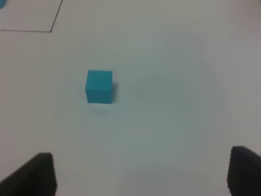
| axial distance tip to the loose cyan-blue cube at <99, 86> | 27.1 centimeters |
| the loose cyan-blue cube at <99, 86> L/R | left |
